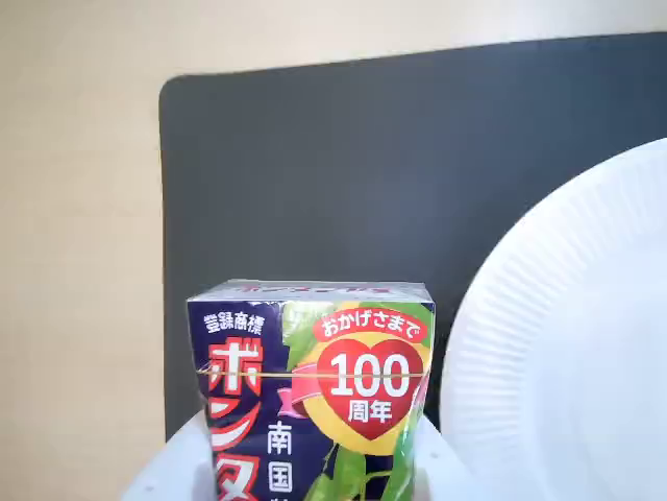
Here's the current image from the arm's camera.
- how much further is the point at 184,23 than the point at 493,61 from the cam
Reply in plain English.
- 0.027 meters behind.
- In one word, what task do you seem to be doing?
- Grasping
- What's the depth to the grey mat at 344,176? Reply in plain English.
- It's 0.171 meters away.
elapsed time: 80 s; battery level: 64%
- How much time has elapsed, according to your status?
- The elapsed time is 80 s.
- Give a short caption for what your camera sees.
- Japanese candy box beside a white plate
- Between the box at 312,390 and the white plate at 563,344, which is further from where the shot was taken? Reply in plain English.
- The white plate lies farther out.
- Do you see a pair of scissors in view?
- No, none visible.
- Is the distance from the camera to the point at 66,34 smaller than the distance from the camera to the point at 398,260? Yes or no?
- No.
